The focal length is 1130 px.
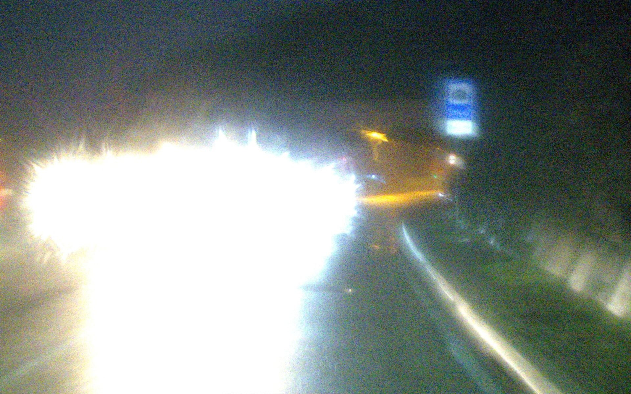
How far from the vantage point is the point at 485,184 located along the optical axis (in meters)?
25.6

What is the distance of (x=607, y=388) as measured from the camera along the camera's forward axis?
7.55m

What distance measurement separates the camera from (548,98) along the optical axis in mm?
21463

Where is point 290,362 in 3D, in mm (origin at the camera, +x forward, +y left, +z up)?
(9368, 196, -1406)

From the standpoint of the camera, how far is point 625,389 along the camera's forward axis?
7.52m

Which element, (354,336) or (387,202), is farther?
(387,202)

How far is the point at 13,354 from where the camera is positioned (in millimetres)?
9505

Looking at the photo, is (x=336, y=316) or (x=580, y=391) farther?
(x=336, y=316)

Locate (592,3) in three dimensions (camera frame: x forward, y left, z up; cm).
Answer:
(2275, -564, 381)

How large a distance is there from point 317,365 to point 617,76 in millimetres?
8156

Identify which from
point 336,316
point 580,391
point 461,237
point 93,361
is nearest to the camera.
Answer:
point 580,391

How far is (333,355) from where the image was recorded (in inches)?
387

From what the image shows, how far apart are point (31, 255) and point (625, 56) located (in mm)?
11203

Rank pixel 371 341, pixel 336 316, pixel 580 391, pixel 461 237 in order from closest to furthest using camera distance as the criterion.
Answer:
pixel 580 391 < pixel 371 341 < pixel 336 316 < pixel 461 237

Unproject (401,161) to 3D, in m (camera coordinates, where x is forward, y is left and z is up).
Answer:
(25.72, -2.01, 0.71)

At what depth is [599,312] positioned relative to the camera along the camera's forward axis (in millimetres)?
11448

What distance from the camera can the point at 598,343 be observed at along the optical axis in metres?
9.68

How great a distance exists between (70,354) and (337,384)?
264 cm

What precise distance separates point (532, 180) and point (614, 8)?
3.43 metres

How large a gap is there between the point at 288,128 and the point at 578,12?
52724 millimetres

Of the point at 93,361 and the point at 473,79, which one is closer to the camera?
the point at 93,361

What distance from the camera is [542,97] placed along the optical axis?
25424mm

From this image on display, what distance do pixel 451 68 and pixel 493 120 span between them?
59.7 inches
